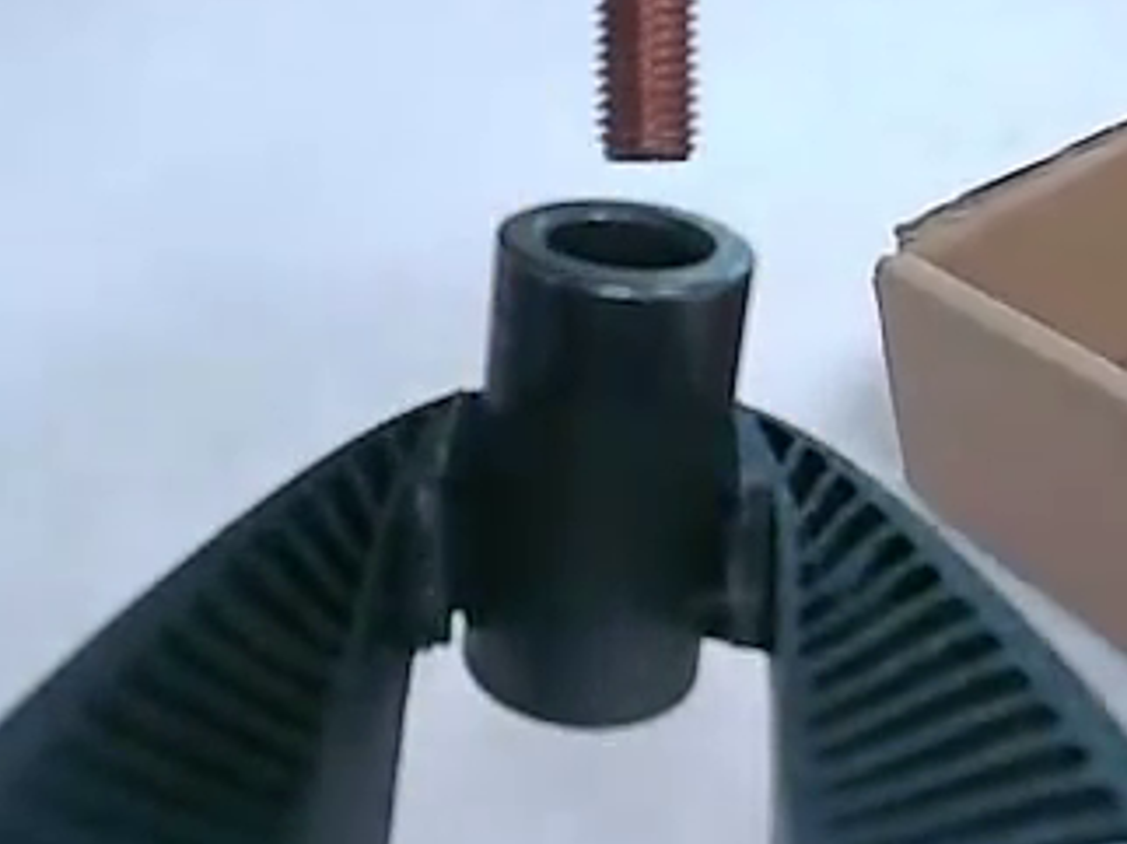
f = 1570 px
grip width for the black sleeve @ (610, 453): 2.2 cm
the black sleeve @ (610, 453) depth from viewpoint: 11.2 cm
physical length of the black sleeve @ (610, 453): 4.0 cm
